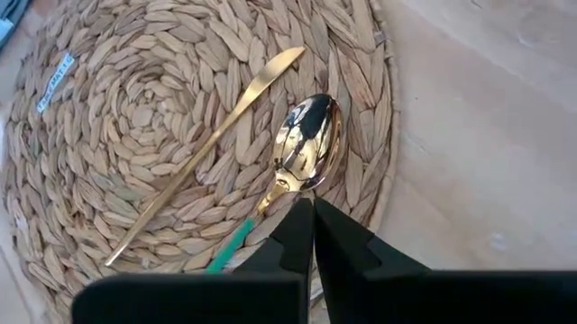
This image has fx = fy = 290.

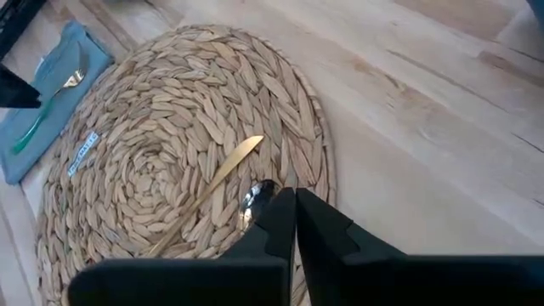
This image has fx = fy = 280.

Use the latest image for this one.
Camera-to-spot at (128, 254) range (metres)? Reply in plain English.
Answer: Close to 0.276 m.
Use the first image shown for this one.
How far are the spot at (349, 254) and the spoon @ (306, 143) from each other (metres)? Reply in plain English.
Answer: Straight line: 0.100 m.
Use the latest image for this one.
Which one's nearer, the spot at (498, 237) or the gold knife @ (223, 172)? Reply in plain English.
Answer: That's the spot at (498, 237).
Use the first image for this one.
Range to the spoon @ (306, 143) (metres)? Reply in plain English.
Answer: It's about 0.161 m away.
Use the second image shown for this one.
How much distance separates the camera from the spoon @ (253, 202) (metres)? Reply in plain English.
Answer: Somewhere near 0.230 m.
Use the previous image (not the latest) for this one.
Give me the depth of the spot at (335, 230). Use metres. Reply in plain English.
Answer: The spot at (335, 230) sits about 0.078 m away.
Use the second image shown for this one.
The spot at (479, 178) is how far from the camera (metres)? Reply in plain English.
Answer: I'd estimate 0.190 m.
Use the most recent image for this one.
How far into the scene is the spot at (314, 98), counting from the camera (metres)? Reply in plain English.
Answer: Close to 0.242 m.
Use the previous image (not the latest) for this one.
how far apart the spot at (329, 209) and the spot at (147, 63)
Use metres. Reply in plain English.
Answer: Just about 0.219 m.
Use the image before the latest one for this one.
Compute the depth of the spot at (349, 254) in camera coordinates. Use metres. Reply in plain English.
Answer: 0.066 m, roughly.
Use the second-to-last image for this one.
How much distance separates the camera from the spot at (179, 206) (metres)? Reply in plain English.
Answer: The spot at (179, 206) sits about 0.219 m away.
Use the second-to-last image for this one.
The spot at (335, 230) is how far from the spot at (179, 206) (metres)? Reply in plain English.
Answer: 0.169 m or so.
